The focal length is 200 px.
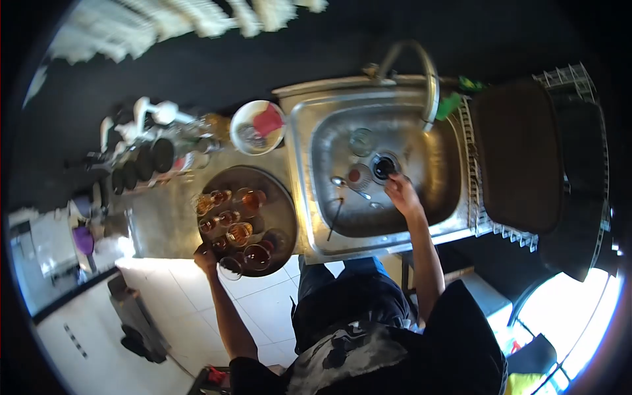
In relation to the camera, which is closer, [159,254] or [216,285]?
[216,285]

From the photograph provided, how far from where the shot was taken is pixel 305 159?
21.49 inches

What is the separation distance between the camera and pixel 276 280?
4.815ft

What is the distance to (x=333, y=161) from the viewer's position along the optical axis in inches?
25.70

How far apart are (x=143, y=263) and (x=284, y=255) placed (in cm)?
219.6

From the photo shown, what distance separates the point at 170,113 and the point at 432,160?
76.4 centimetres

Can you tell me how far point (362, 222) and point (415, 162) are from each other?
283 mm

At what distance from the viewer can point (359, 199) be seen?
0.68m

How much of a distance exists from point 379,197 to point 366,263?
0.23 metres

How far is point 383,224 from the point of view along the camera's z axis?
67.2 centimetres

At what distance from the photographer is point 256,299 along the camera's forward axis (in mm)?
1480

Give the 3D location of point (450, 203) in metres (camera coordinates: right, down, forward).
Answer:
(0.462, 0.008, 0.595)

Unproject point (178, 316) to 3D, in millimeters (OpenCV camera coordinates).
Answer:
(-1710, 1423, 1730)

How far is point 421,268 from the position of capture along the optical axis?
399 mm

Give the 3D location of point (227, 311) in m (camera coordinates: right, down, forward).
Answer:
(-0.225, 0.274, 0.410)

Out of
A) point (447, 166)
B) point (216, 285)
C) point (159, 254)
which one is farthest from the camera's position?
point (159, 254)

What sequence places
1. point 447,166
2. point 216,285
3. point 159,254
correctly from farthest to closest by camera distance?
point 159,254 → point 447,166 → point 216,285

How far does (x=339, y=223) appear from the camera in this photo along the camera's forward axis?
0.64 meters

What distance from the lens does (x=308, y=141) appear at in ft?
1.76

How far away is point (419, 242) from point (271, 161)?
451 mm

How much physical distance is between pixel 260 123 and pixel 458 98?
0.59 meters
